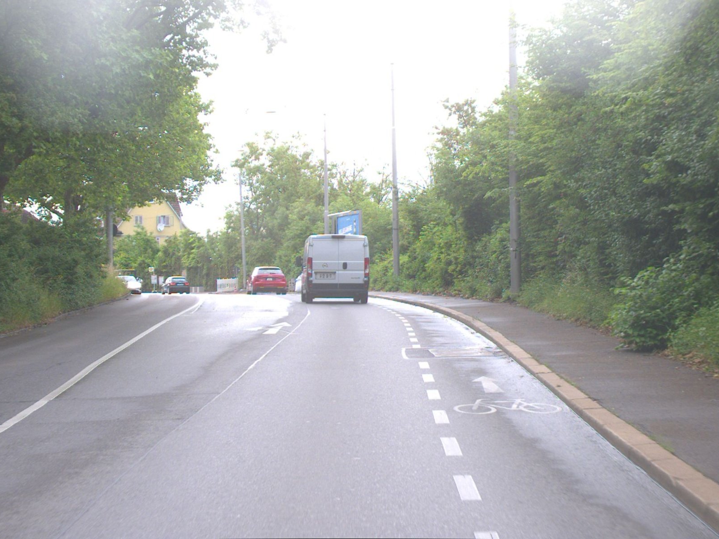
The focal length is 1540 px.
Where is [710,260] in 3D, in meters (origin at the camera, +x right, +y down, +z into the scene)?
(4.91, -0.12, 21.64)

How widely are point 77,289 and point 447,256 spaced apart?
65.2 feet

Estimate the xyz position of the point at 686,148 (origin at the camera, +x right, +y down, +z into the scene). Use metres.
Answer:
(3.87, -1.43, 18.24)

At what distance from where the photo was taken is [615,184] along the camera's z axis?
25.2m

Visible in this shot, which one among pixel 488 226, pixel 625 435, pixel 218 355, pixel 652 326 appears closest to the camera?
pixel 625 435

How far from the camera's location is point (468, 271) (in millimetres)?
54522

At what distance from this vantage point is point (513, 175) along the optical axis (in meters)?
45.7

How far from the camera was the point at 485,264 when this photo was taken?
168 feet

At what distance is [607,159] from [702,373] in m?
8.98

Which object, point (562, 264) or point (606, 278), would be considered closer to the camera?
point (606, 278)

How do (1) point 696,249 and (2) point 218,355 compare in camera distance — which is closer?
(1) point 696,249

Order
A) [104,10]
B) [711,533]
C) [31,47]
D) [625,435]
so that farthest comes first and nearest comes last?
1. [104,10]
2. [31,47]
3. [625,435]
4. [711,533]

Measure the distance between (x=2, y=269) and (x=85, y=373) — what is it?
12780mm

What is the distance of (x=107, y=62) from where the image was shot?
3844 centimetres

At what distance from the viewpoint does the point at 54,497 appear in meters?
9.51

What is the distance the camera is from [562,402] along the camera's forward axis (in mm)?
14885

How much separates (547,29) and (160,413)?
15411 millimetres

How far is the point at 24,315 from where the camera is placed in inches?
1321

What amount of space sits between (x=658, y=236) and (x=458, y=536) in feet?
56.4

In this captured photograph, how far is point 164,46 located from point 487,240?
1532 centimetres

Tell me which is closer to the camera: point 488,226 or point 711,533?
point 711,533

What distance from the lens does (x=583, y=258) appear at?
34339 mm

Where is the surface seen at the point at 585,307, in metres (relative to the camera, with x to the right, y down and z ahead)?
(4.08, 0.68, 27.90)
